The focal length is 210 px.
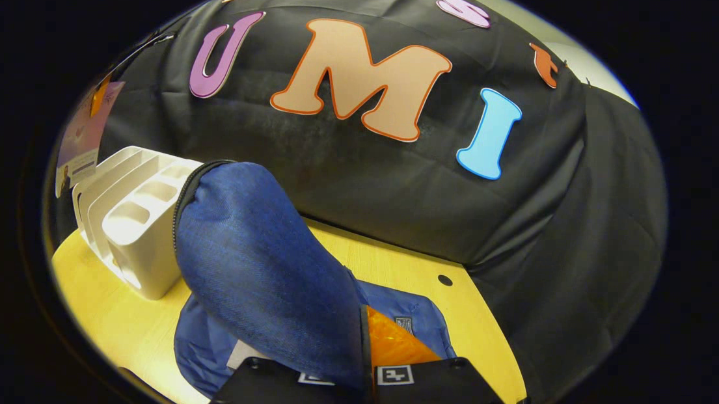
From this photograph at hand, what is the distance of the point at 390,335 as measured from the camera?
89 mm

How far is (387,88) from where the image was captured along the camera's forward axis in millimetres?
386

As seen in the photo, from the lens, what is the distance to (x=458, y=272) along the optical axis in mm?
593

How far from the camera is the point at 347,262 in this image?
453 mm

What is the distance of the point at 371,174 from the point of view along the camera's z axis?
478 mm

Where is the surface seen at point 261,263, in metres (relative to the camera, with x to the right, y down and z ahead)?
(-0.039, 0.027, 0.074)

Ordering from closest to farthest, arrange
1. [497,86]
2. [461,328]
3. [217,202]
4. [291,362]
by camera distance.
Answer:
[291,362] < [217,202] < [461,328] < [497,86]

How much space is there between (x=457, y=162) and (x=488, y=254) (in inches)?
16.05

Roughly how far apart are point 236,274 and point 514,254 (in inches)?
34.94

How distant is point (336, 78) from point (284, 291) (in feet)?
1.448

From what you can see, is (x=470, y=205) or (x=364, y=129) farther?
(x=470, y=205)

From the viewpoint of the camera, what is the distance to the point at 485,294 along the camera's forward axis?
2.291ft

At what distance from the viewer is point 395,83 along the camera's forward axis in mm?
381

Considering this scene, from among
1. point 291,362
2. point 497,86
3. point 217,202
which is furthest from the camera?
point 497,86

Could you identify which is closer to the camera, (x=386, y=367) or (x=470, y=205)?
(x=386, y=367)

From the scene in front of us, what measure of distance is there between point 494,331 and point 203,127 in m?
0.952

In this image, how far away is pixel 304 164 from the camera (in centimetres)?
45.8

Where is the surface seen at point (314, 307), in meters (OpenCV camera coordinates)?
(-0.020, 0.053, 0.080)

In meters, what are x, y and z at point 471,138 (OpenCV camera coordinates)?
(0.285, -0.192, 0.462)

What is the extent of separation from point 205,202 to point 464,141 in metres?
0.542

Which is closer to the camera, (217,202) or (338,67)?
(217,202)

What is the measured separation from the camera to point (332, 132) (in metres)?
0.429

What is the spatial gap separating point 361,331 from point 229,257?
7.7 centimetres
